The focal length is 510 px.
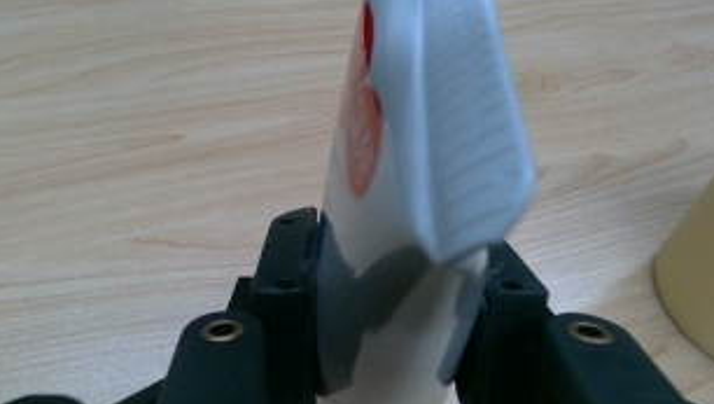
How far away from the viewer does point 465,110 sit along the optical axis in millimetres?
64

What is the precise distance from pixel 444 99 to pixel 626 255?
0.193 m

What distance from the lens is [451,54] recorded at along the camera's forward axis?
0.067 m

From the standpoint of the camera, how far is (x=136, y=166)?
0.228m

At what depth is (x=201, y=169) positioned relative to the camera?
0.230m

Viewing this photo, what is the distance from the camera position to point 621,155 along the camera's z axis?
26.4 centimetres

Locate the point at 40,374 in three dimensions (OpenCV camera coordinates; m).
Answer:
(-0.109, 0.060, 0.165)

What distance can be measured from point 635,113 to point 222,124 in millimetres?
221

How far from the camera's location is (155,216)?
21.1 centimetres

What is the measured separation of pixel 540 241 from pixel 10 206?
0.228m

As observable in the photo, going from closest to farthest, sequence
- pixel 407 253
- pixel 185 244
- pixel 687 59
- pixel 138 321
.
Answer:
pixel 407 253 → pixel 138 321 → pixel 185 244 → pixel 687 59

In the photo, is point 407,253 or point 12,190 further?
point 12,190

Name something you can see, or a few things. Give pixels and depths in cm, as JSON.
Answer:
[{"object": "tube", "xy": [416, 138], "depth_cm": 6.4}]

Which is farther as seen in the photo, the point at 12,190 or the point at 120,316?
the point at 12,190

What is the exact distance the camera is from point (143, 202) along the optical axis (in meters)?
0.215

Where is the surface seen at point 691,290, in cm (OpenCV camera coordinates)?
(12.3, 3.3, 19.2)

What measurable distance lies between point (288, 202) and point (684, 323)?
0.539 feet

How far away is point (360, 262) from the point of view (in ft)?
0.235
